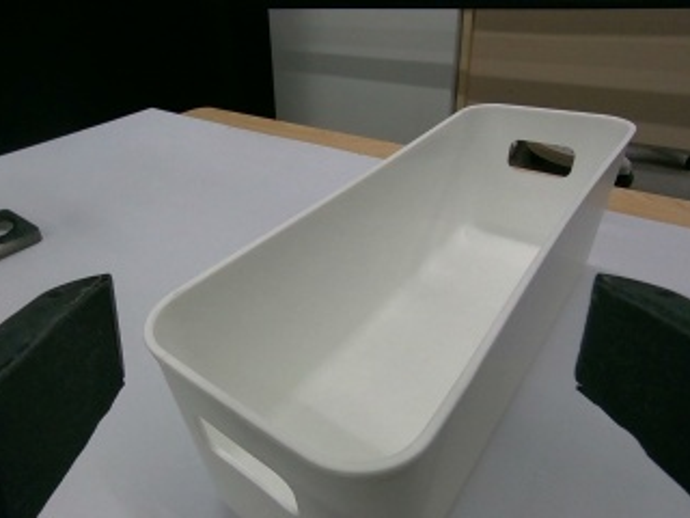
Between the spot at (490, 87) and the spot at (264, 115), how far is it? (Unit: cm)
Roughly 77.7 centimetres.

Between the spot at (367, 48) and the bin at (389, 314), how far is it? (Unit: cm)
Roughly 151.9 centimetres.

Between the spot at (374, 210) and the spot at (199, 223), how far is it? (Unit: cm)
Roughly 20.4 centimetres.

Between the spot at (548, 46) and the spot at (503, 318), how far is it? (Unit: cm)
Roughly 141.8 centimetres.

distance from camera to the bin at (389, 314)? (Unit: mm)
Roughly 288 millimetres.

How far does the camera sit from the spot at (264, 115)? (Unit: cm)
Roughly 170.5 centimetres.

